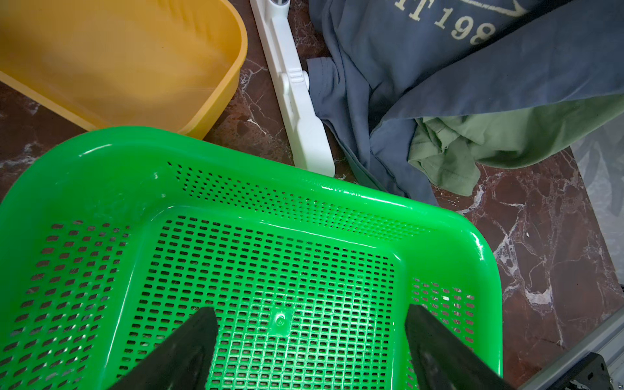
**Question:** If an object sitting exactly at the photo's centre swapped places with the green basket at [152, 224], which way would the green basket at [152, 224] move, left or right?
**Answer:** right

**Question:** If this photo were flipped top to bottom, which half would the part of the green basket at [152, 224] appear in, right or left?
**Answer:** left

